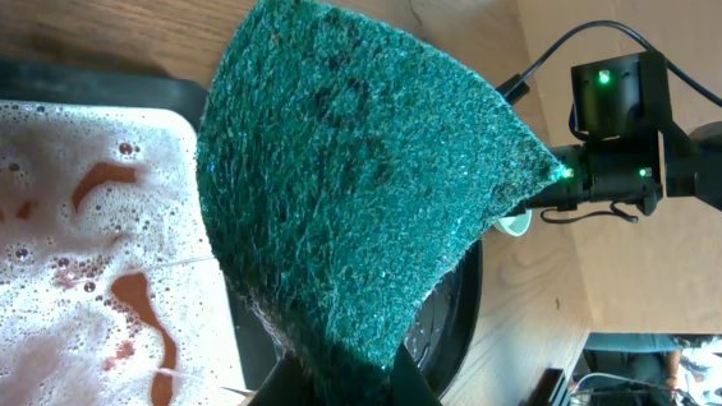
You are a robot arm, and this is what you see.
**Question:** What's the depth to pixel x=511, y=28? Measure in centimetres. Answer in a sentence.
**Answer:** Measured from the camera, pixel x=511, y=28 is 90.5 cm away.

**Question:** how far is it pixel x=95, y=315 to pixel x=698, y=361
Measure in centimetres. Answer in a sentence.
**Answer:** The distance from pixel x=95, y=315 to pixel x=698, y=361 is 312.6 cm.

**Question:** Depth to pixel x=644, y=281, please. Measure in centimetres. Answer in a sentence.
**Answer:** Looking through the camera, pixel x=644, y=281 is about 90.6 cm away.

